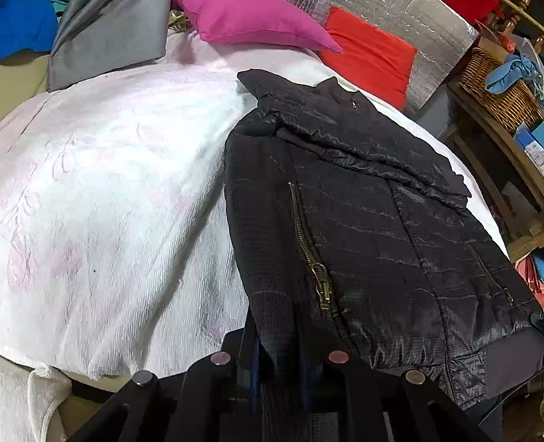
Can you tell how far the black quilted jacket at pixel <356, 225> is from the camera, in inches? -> The depth is 8.9 inches.
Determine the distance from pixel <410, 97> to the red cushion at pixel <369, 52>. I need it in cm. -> Roughly 35.7 centimeters.
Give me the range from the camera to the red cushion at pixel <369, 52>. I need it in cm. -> Roughly 76.0 centimeters.
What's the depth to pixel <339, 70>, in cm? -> It's about 75.6 centimeters away.
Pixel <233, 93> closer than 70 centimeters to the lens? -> Yep.
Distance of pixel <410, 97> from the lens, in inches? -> The camera is 38.2 inches from pixel <410, 97>.
